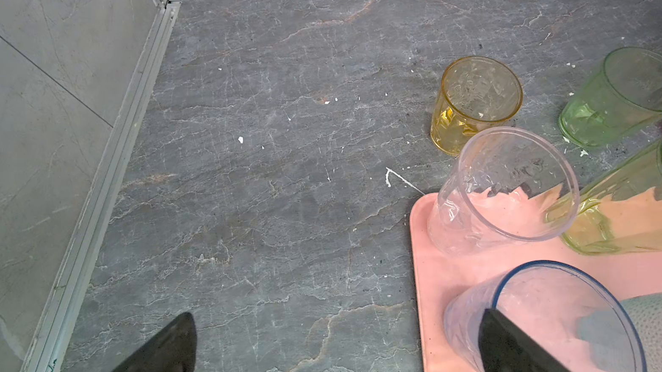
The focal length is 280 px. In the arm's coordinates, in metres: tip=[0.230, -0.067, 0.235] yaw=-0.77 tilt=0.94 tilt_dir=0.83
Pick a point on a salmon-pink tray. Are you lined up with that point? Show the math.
Salmon-pink tray: pixel (645, 272)
Where the gripper would land if lowered vertically: (342, 328)
Offset right in the image ≈ 0.327 m
Offset up in the image ≈ 0.047 m
Image right, in the arm's axes = (cos(yaw), sin(yaw)) = (cos(-0.77), sin(-0.77)) = (0.718, -0.696)
Image up, in the arm's axes = (-sin(yaw), cos(yaw)) = (0.696, 0.718)
Move = offset right * image right + offset up * image up = 0.327 * (0.718, -0.696) + 0.047 * (0.696, 0.718) = (0.267, -0.194) m
Target = tip + move = (0.230, -0.067) + (0.267, -0.194) = (0.497, -0.261) m
Length of the move = sqrt(0.267^2 + (-0.194)^2) = 0.330 m
Lined up (within 0.02 m)? 0.330 >= 0.02, so no
